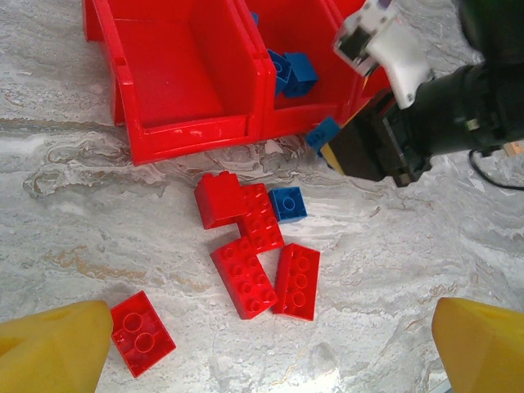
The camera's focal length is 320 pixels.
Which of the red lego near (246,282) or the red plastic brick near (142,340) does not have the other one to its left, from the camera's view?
the red plastic brick
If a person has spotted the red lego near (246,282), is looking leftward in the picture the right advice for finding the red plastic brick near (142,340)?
yes
